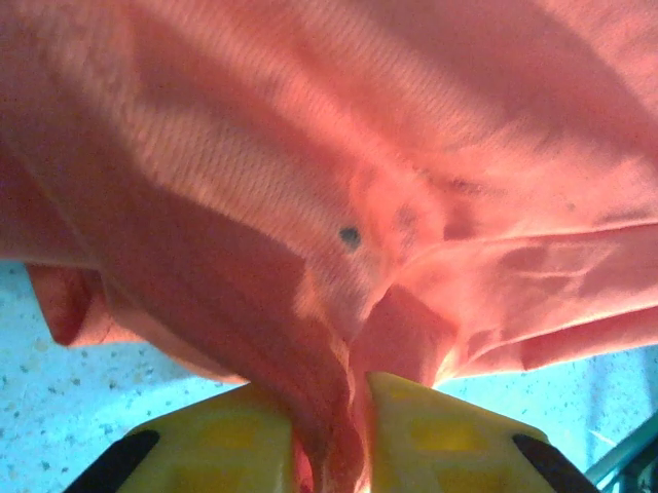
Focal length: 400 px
the orange fabric at 339,205 relative offset (hand frame) ... Right by 0 cm, up by 4 cm, forward by 3 cm.
